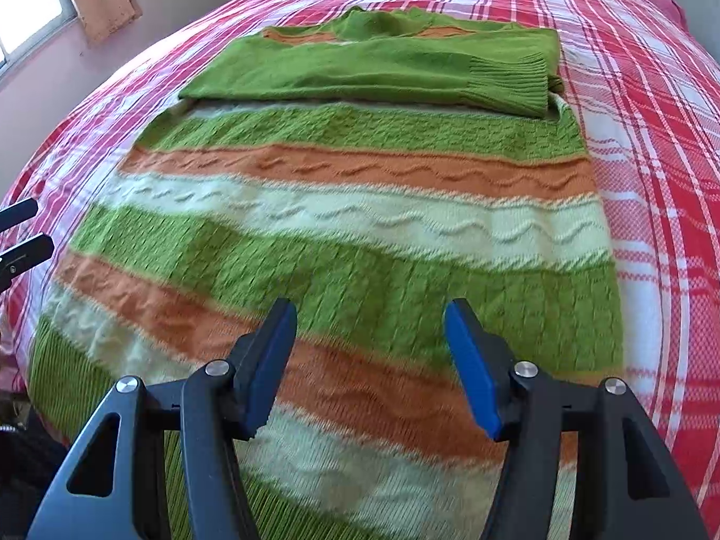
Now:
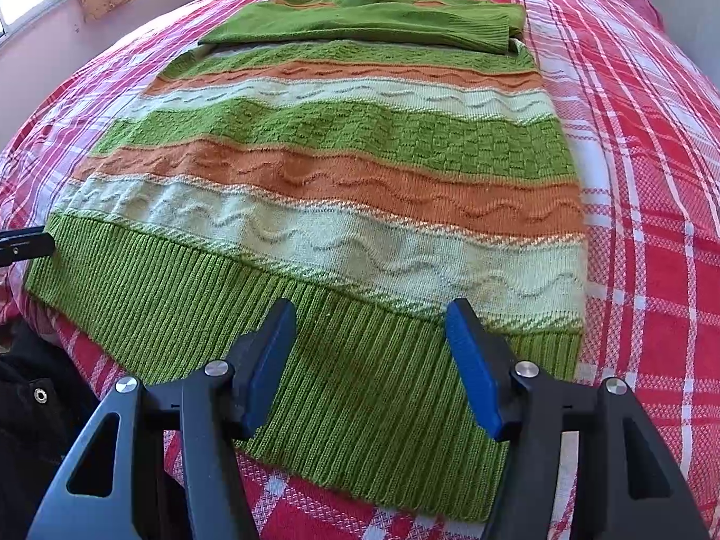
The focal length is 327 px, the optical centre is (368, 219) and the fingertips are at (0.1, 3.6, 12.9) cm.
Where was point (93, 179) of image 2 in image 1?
[71, 295]
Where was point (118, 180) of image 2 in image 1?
[92, 308]
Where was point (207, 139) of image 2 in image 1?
[167, 288]
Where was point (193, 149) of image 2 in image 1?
[154, 298]
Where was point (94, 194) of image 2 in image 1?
[73, 317]
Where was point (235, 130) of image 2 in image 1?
[197, 277]
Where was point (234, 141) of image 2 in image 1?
[197, 294]
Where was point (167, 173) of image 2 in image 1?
[135, 318]
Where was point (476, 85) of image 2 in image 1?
[508, 194]
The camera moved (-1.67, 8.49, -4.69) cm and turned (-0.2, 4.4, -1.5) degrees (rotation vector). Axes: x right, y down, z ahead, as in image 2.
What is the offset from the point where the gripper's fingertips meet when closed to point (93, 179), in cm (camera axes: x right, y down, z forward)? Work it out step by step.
Same point in image 1: (71, 295)
Lens distortion: too large to triangulate
Depth ≈ 19.9 cm
Right of the camera ≈ -23.1 cm
Down from the camera ≈ -3.3 cm
From the fingertips = (right, down, depth) − fingertips = (-23.1, -3.3, 19.9) − (0.1, 3.6, 12.9) = (-23.2, -6.9, 7.0) cm
Is that point where the fingertips would close? no
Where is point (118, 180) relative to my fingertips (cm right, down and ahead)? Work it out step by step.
Same point in image 1: (92, 308)
Lens distortion: too large to triangulate
Depth ≈ 19.0 cm
Right of the camera ≈ -18.8 cm
Down from the camera ≈ -2.9 cm
From the fingertips = (right, down, depth) − fingertips = (-18.8, -2.9, 19.0) − (0.1, 3.6, 12.9) = (-18.9, -6.5, 6.1) cm
Is that point where the fingertips would close? no
